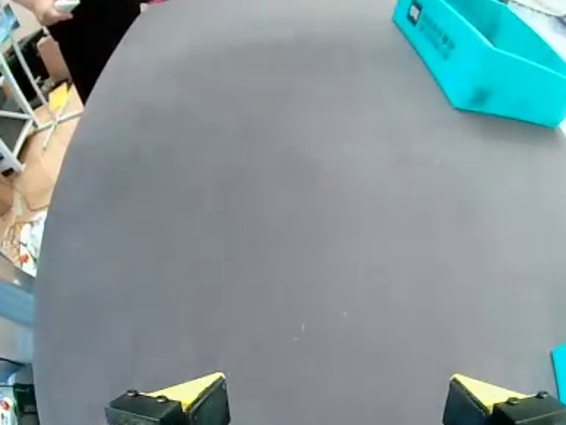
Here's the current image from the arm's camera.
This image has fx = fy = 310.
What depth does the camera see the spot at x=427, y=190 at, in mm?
358 millimetres
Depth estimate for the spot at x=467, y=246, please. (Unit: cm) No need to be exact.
32 centimetres
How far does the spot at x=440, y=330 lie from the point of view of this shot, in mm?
270 millimetres
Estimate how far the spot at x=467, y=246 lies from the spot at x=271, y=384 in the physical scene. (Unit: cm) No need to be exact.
27 centimetres
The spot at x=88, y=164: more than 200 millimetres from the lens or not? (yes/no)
yes
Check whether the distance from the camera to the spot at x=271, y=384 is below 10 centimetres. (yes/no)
no
